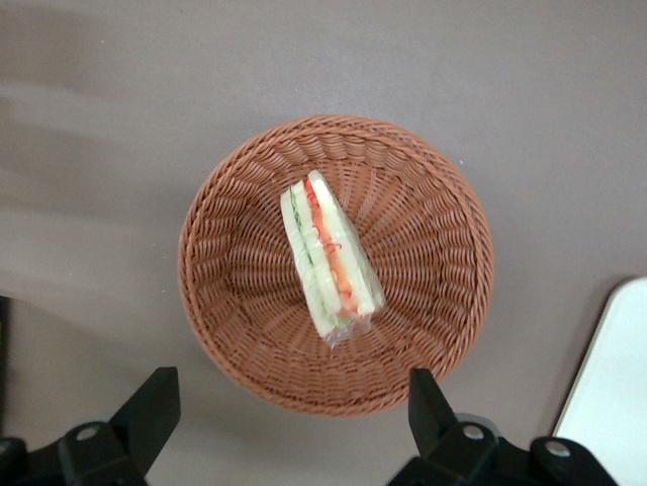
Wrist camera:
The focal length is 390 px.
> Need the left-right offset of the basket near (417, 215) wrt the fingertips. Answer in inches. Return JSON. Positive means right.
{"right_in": 4.1}
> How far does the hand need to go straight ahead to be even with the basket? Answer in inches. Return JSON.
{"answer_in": 9.3}
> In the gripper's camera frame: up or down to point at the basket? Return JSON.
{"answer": "up"}
